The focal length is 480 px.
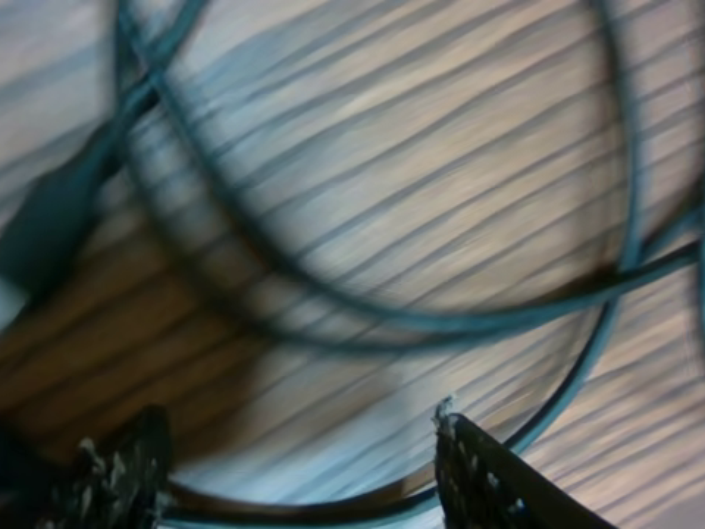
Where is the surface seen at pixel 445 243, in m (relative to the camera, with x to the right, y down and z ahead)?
(0.021, -0.005, 0.114)

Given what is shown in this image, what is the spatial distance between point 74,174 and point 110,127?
11mm

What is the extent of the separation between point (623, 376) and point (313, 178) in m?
0.101

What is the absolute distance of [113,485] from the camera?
67mm

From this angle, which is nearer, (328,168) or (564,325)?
(328,168)

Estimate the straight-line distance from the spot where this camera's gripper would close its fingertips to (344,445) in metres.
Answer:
0.018

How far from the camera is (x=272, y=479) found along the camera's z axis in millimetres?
103

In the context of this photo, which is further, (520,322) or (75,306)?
(520,322)

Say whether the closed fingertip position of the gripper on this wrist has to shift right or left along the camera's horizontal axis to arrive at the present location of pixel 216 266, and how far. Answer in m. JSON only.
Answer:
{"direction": "left", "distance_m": 0.018}

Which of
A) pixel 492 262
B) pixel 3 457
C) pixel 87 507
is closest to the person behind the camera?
pixel 87 507

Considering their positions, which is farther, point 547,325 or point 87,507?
point 547,325

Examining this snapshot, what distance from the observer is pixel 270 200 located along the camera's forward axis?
3.92 inches

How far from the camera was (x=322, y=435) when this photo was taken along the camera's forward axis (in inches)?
4.20

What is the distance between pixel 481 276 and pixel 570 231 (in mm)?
28

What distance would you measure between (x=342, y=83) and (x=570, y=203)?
0.217 feet

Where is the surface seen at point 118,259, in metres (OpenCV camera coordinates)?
(-0.046, -0.001, 0.090)

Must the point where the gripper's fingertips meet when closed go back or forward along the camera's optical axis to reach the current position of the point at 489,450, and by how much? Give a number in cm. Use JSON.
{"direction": "back", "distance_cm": 1.8}

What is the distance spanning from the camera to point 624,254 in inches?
5.26

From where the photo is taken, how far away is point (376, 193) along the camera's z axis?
108 mm

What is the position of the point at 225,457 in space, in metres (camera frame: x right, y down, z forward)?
(-0.027, 0.041, 0.099)

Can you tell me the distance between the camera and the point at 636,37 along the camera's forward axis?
0.427 feet

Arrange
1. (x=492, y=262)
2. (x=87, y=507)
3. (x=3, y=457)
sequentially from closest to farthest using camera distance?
1. (x=87, y=507)
2. (x=3, y=457)
3. (x=492, y=262)

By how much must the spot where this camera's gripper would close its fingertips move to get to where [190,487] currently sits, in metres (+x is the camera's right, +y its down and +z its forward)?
(-0.024, 0.013, 0.003)

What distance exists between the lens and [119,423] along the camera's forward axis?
3.60 inches

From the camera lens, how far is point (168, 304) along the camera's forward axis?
0.093 m

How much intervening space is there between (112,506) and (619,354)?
12.7 centimetres

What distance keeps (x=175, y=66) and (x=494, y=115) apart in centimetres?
7.3
